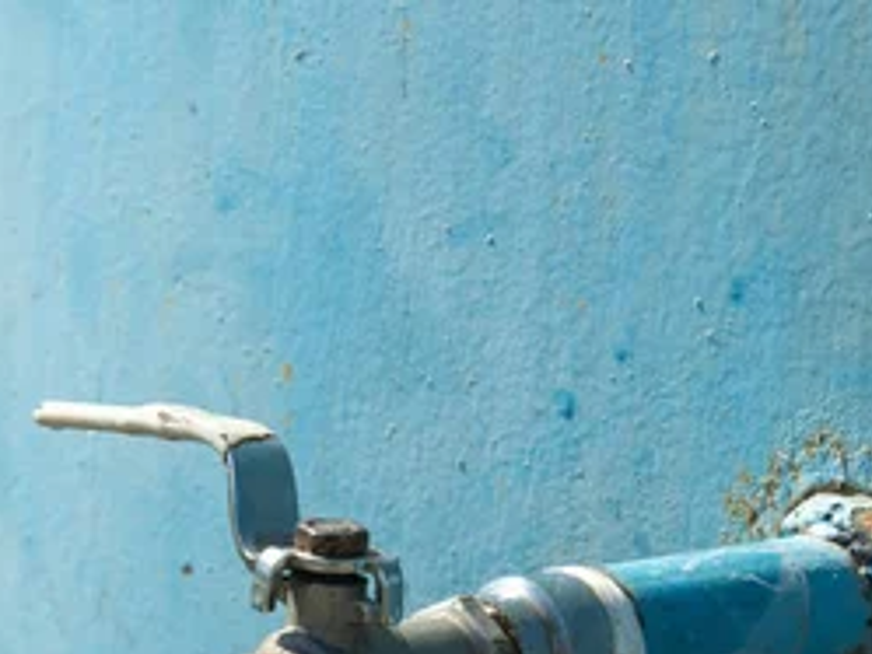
What's the depth to the faucet handle lever at pixel (229,442)? I need it in centimeters. Digits only. 100.2
What's the depth of the metal pipe at pixel (744,613) in this frame? I need it in centimeters. Digits only. 100.3
